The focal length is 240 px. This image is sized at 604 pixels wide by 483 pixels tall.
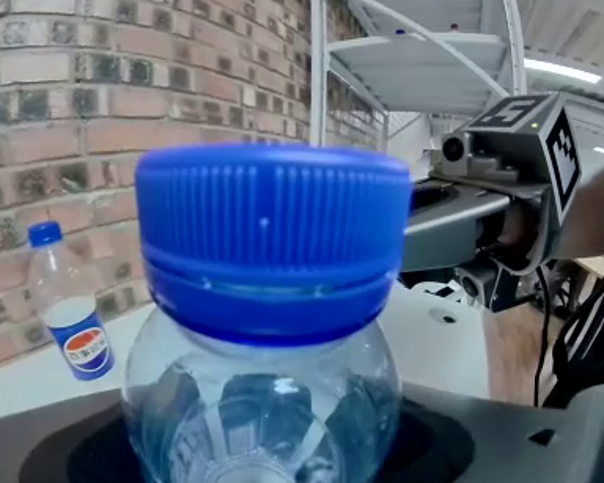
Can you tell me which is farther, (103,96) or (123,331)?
(123,331)

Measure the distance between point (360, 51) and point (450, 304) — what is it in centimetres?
81.5

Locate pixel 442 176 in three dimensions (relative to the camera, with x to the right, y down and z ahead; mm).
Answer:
(114, -52, 182)

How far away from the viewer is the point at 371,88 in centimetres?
110.6

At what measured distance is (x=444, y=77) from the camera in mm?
789

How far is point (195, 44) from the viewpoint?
39.6 centimetres

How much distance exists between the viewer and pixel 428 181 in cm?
18.7

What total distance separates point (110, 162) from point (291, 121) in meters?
0.56

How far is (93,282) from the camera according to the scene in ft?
1.05

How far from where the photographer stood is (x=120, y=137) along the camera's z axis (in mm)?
323

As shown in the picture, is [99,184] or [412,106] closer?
[99,184]

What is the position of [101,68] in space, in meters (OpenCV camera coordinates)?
(-0.312, -0.298, 0.261)

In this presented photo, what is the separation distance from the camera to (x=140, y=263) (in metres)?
0.40

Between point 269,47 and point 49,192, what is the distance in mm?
653

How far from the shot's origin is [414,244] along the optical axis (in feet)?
0.43

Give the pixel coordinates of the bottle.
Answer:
(266, 376)

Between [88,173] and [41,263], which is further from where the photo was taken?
[88,173]

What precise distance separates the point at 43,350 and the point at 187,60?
627 mm
